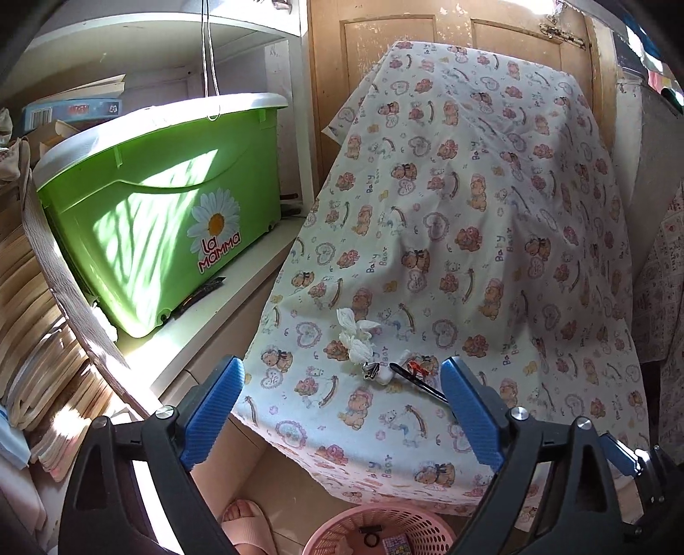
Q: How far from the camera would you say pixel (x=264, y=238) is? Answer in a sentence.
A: The camera is 50.8 cm from pixel (x=264, y=238).
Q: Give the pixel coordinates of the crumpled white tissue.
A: (x=355, y=335)
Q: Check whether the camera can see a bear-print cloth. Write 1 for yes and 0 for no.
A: 1
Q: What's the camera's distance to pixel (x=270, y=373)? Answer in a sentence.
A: The depth is 28.2 cm.
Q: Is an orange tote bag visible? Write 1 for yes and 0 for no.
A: 0
